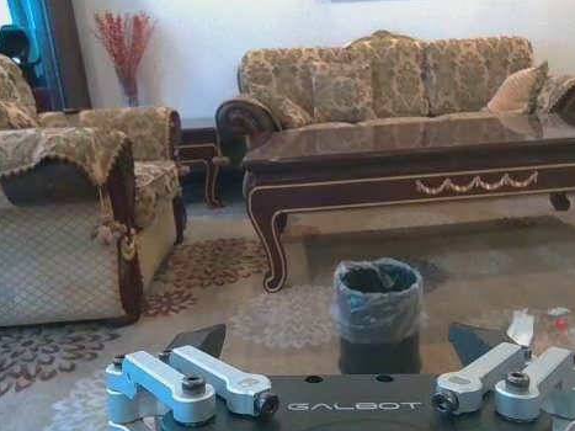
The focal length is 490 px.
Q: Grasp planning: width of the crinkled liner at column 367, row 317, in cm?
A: It's about 21.3 centimetres across.
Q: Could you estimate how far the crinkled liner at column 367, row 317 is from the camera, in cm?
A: The crinkled liner at column 367, row 317 sits about 120.3 centimetres away.
